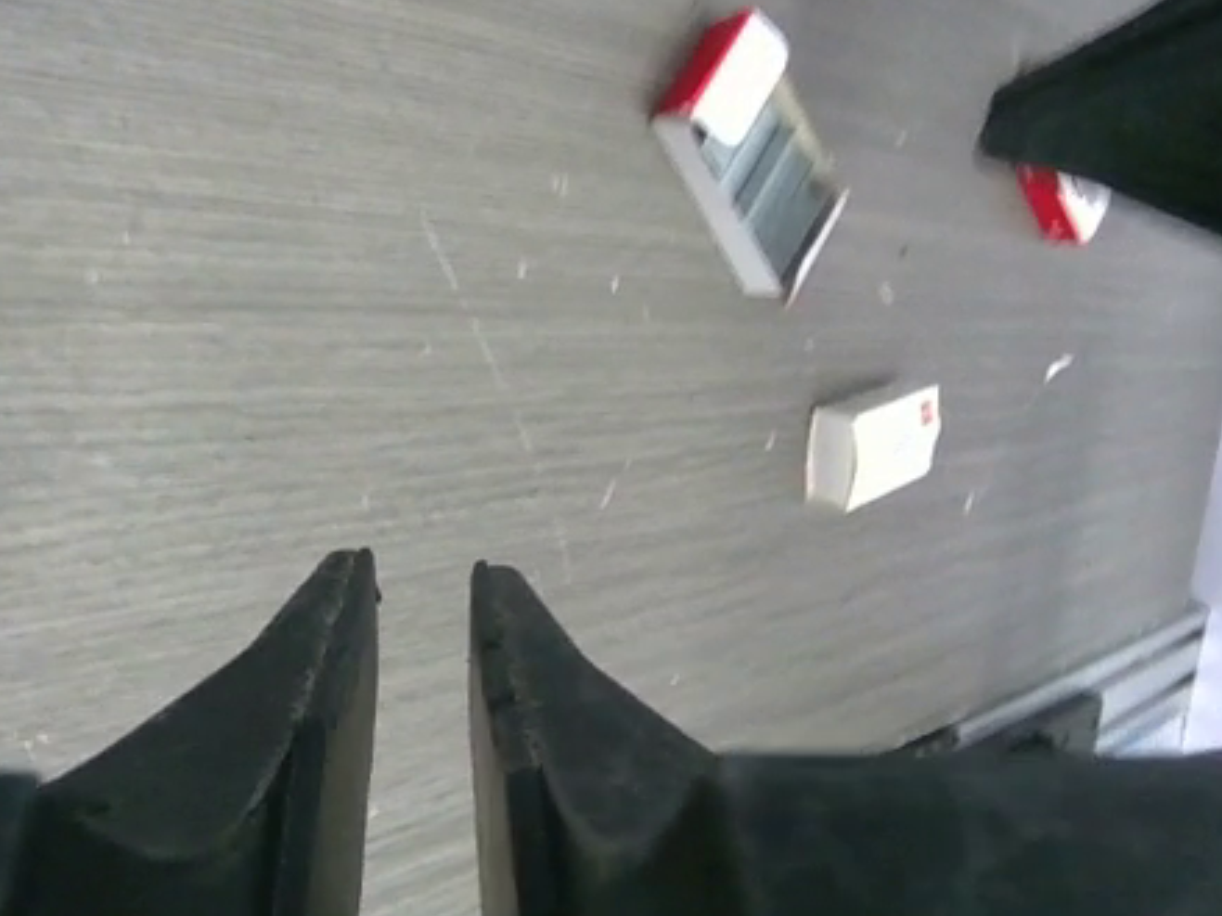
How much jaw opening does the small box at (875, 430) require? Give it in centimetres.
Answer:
I'd put it at 3.5 cm.
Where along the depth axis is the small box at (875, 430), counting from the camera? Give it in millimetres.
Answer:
Depth: 380 mm.
